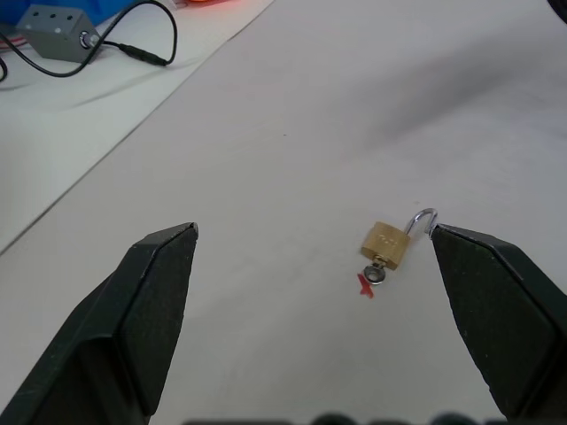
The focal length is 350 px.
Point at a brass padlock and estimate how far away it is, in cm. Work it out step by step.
Position in the image: (386, 243)
Endpoints: (379, 222), (406, 249)
Size in the image = √((406 − 379)² + (249 − 222)²) = 38 px
Real size ≈ 2.3 cm
Distance = focal length × real size / size in the image = 350 × 2.3 / 38 = 21.2 cm
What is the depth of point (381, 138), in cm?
27.7
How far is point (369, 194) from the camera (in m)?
0.241
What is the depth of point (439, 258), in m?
0.099
